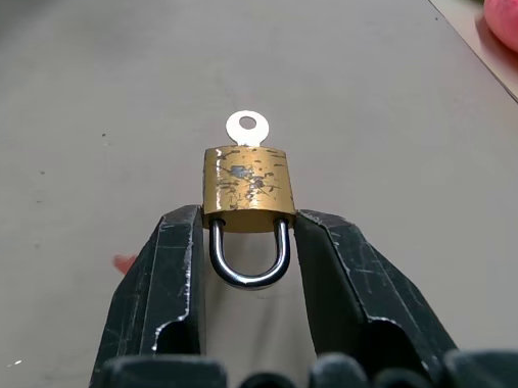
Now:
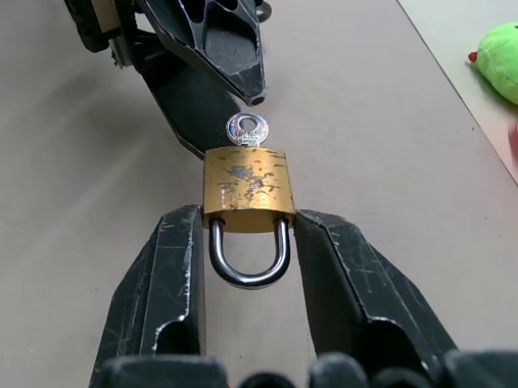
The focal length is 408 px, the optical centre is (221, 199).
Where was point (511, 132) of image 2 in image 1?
[478, 20]
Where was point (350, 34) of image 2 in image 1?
out of view
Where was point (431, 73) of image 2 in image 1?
out of view
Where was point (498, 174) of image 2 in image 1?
[467, 62]
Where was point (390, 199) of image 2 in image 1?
[352, 93]
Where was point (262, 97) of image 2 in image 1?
moved
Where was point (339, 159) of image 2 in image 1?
[292, 59]
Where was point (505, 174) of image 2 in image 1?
[475, 61]
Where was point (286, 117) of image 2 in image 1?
[229, 22]
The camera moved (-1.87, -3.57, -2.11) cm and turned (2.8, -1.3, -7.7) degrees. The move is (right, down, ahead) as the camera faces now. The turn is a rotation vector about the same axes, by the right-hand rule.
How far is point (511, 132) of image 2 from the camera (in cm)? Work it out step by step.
Match in image 1: (478, 20)
Lens distortion: small
Without the rotation = (478, 20) rotated by (-2.8, 1.3, 7.7) degrees = (507, 77)
Parallax in y = 77 − 132 = -55 px
Pixels from centre = 77 − 199 = -122 px
Depth = (focal length × move down − pixels from centre × move ahead) / parallax = (408 × (-3.57) − (-122) × (-2.11)) / (-55) = (-1456.56 − 257.42) / (-55) = -1713.98 / (-55) = 31.2 cm
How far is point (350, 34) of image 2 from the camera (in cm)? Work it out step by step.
Match in image 1: out of view, so can't triangulate
Depth ≈ 33.8 cm
